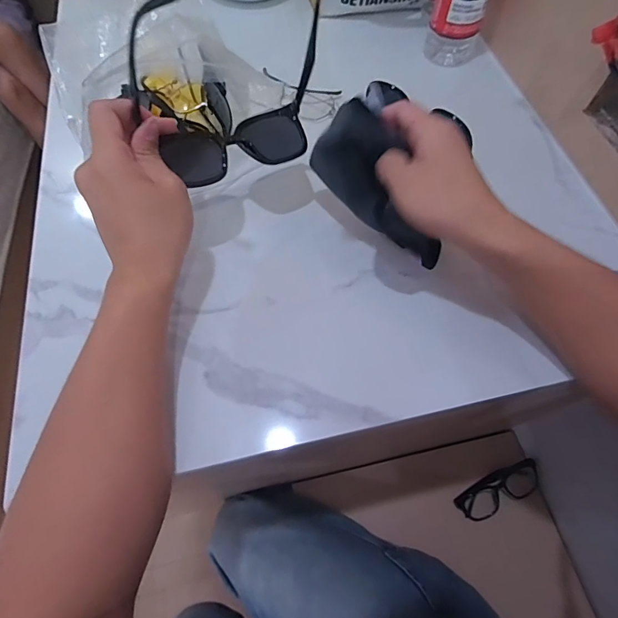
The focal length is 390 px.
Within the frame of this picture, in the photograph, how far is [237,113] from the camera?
486 millimetres

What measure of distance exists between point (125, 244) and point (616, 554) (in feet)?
2.339

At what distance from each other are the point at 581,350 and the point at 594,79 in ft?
0.937

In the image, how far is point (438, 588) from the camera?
1.664 ft

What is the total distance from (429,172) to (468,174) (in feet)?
0.101

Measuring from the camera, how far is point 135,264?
294 millimetres

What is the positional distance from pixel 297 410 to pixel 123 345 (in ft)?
0.462

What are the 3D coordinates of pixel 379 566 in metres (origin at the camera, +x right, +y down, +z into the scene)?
(0.093, 0.338, 0.516)

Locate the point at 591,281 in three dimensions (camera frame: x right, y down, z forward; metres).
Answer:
(0.204, -0.020, 0.285)

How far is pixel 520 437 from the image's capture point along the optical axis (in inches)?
27.18

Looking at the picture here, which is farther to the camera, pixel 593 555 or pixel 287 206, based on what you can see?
pixel 593 555

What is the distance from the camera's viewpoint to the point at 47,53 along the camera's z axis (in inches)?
19.46

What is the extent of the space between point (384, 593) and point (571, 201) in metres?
0.509

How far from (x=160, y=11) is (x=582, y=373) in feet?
2.195

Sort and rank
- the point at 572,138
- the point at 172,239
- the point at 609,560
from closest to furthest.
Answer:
the point at 172,239 → the point at 572,138 → the point at 609,560

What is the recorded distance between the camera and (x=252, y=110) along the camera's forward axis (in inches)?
19.15

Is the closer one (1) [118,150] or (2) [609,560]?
(1) [118,150]

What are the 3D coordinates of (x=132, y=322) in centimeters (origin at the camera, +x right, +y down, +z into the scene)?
(-12.8, 0.9, 28.6)

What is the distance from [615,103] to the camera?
0.425m

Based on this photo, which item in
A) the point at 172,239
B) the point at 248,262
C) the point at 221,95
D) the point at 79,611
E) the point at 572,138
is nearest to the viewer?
the point at 79,611

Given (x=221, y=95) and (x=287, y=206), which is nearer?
(x=287, y=206)

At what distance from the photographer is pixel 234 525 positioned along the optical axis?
1.912ft

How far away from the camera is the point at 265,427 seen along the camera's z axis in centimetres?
31.3
